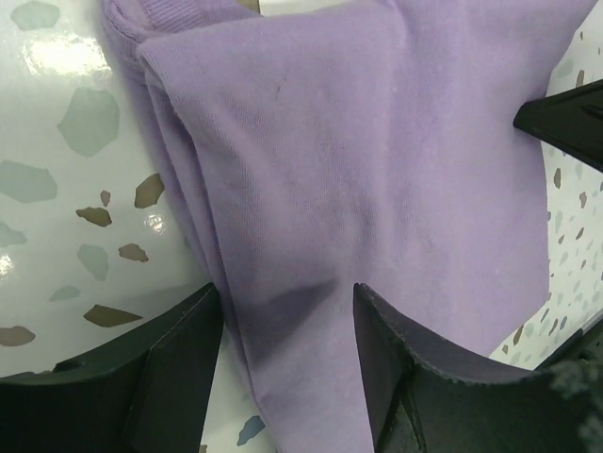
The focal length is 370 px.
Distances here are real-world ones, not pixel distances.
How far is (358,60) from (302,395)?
0.148m

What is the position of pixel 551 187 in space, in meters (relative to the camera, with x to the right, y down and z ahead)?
(0.196, -0.034, 0.292)

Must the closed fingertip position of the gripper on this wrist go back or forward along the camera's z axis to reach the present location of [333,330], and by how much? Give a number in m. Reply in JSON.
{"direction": "forward", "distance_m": 0.022}

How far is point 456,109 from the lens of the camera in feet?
0.595

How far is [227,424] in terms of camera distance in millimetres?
172

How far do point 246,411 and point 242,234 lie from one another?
0.319 ft

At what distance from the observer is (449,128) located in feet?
0.602

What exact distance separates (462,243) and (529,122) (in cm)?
8.0

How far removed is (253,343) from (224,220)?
2.13 inches

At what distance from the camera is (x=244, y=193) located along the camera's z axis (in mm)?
127

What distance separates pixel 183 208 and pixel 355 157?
0.233ft

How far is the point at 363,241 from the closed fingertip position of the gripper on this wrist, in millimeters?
42

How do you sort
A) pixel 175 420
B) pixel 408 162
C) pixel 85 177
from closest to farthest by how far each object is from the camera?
pixel 175 420
pixel 85 177
pixel 408 162

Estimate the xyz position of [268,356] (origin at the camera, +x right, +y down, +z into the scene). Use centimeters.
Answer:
(-1.7, 5.3, 15.4)

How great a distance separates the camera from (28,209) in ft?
0.362

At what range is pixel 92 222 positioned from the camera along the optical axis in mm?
121

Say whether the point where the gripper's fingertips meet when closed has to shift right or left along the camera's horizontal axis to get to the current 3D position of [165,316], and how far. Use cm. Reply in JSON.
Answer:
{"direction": "left", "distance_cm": 3.2}

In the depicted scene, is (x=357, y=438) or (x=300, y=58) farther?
(x=357, y=438)

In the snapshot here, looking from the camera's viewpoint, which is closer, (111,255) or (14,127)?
(14,127)

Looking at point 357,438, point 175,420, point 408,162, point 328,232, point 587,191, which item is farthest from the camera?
point 587,191

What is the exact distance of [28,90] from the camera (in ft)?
0.340

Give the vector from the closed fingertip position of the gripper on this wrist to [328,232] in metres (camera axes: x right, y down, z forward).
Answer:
(0.017, -0.023, 0.004)

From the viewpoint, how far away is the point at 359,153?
0.498ft

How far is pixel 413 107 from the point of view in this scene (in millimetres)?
166

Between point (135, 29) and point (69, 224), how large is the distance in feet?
0.208

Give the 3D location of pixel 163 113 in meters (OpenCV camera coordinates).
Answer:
(-0.044, -0.036, 0.113)

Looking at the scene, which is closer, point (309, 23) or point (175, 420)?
point (175, 420)
